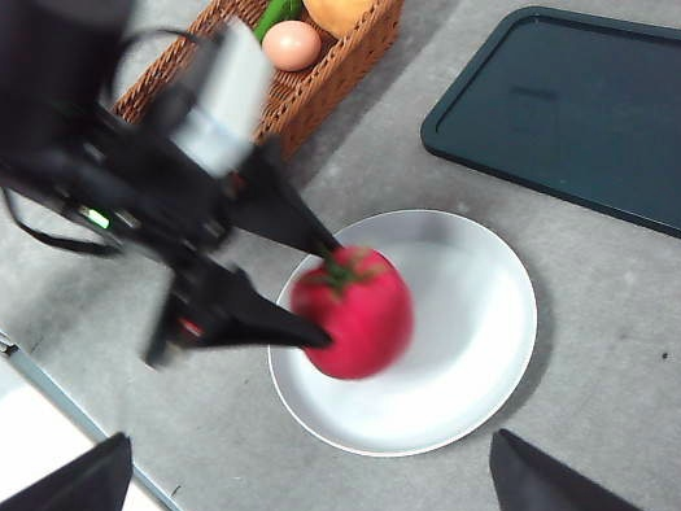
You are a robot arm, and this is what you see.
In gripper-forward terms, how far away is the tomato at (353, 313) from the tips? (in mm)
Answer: Close to 190 mm.
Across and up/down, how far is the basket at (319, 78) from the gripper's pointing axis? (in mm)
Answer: The gripper should go 7 mm to the right and 75 mm up.
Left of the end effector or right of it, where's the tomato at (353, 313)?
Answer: I'm going with right.
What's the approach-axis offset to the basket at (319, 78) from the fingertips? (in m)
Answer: Around 0.410 m to go.
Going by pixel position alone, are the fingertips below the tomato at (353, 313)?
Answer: Yes.
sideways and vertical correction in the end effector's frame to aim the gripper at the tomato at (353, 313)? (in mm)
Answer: To center the tomato at (353, 313) on the tool axis, the gripper moves 22 mm to the right and 44 mm down.
